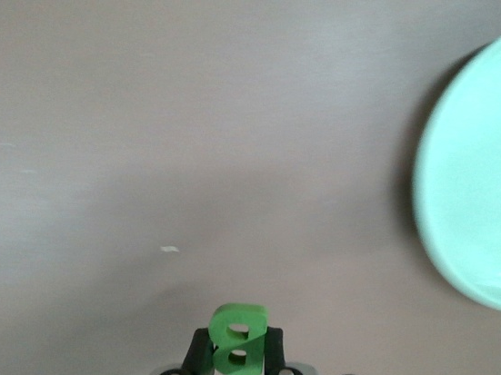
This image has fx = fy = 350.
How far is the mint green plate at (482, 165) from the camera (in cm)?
23.1
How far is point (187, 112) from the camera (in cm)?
23.5
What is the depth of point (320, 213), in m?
0.253
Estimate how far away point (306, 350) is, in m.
0.277
